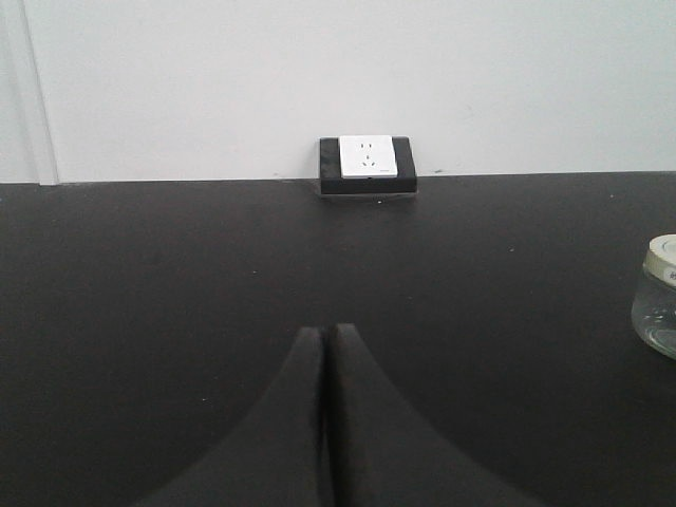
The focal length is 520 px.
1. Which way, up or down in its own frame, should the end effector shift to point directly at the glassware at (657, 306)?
Down
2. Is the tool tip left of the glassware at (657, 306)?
Yes
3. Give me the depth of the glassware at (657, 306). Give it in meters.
About 0.398 metres
